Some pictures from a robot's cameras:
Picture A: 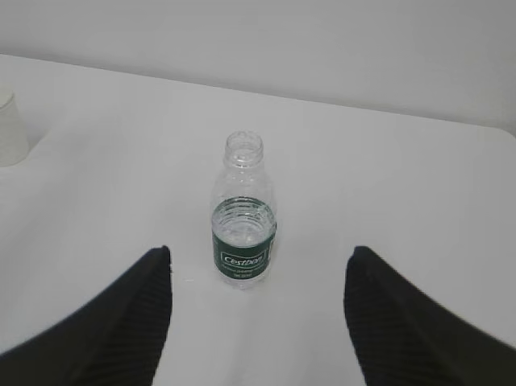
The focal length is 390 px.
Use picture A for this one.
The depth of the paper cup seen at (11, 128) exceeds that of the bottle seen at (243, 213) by 16 centimetres.
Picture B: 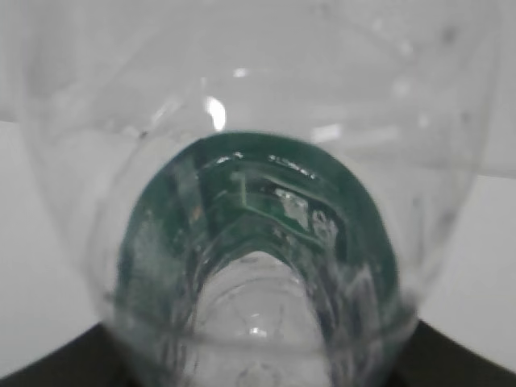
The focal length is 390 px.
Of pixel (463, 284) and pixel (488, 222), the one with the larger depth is pixel (488, 222).
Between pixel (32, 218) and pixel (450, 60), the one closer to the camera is pixel (32, 218).
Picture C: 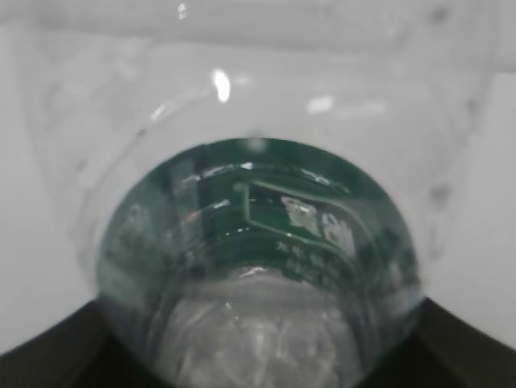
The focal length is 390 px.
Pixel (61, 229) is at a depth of 18 centimetres.
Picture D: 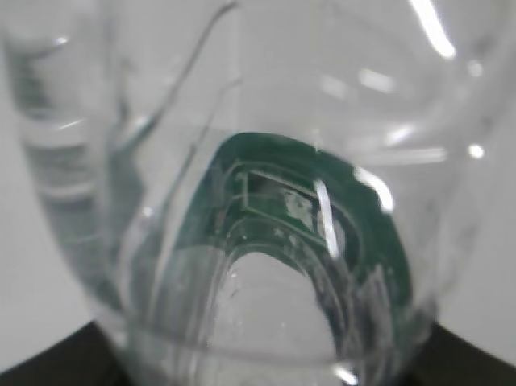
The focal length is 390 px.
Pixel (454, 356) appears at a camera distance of 7 centimetres.
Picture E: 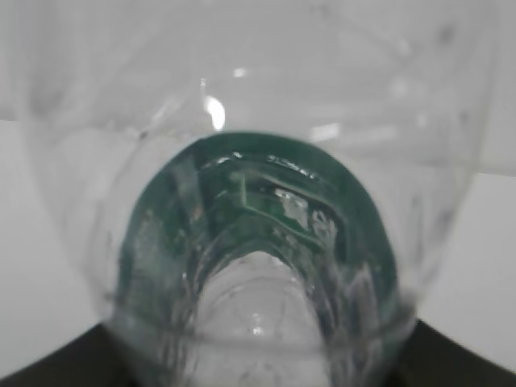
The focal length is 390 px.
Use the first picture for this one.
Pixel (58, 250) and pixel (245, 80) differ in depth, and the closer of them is pixel (58, 250).
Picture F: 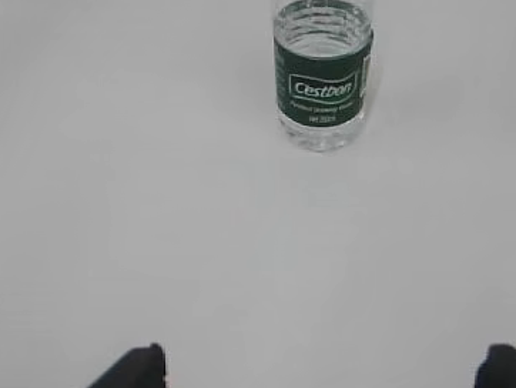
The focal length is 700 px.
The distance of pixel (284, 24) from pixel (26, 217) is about 20 centimetres.
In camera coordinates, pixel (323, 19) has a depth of 40 centimetres.
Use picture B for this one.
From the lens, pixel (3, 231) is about 29 centimetres away.
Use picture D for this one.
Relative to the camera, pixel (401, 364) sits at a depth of 7 centimetres.
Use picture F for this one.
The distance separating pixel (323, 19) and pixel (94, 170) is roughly 18 centimetres.
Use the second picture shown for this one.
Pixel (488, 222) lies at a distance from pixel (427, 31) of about 18 centimetres.
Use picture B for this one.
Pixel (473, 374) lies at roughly 6 centimetres from the camera.
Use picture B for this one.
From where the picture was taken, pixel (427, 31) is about 36 centimetres away.
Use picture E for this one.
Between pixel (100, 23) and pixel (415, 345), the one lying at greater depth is pixel (100, 23).
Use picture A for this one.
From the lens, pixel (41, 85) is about 64 centimetres away.
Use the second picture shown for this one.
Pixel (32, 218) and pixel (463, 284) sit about 32 centimetres from each other.
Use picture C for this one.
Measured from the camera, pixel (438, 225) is 19 centimetres away.
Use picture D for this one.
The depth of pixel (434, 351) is 7 centimetres.
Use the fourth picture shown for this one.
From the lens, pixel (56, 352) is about 7 centimetres away.
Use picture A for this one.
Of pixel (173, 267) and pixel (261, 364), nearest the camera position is pixel (261, 364).
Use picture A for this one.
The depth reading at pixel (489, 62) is 56 centimetres.
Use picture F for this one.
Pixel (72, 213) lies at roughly 45 centimetres from the camera.
